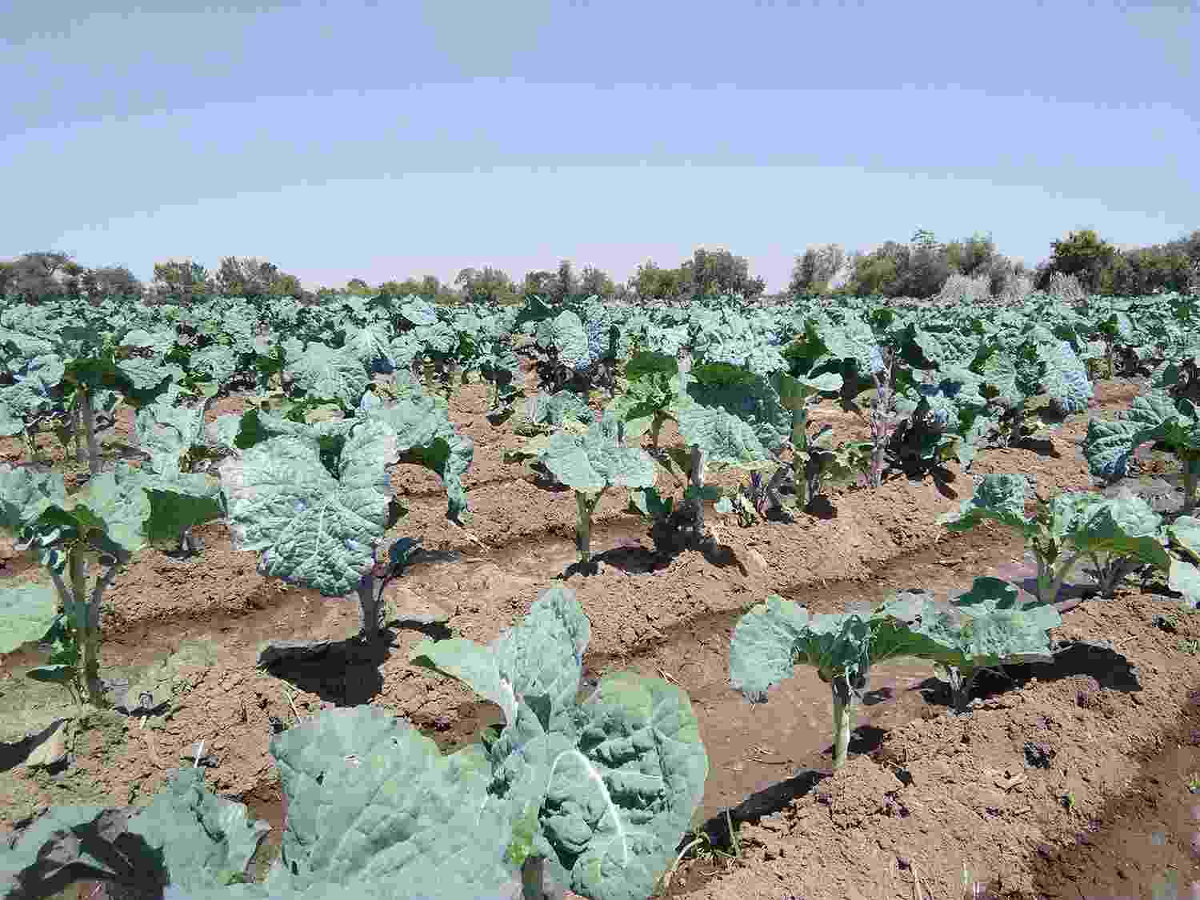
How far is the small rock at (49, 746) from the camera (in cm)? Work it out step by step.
Opposite edges: (67, 722), (25, 766)
Real span ≈ 27.2 cm
Span in pixels = √((67 - 25)² + (766 - 722)²) = 61 px
Focal length ≈ 730 px
Depth = focal length × real span / span in pixels = 730 × 27.2 / 61 = 325.5 cm
